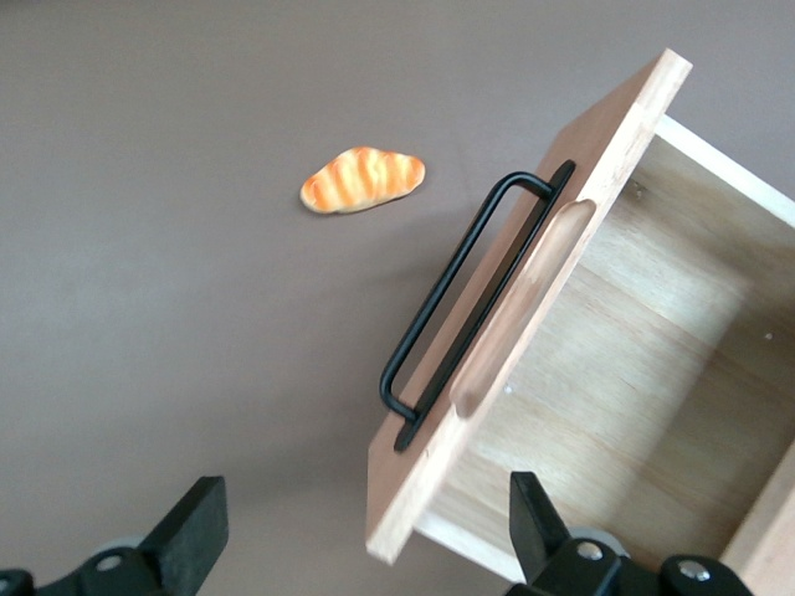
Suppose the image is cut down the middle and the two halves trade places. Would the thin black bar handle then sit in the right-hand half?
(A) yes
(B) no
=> (B)
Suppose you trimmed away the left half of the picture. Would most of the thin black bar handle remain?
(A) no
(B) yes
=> (B)
